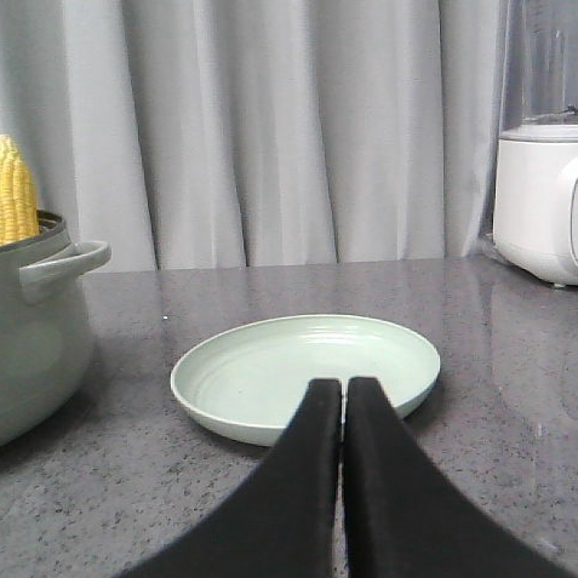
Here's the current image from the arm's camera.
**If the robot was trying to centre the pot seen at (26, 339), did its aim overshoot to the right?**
Yes.

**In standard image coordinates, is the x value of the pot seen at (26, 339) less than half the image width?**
Yes.

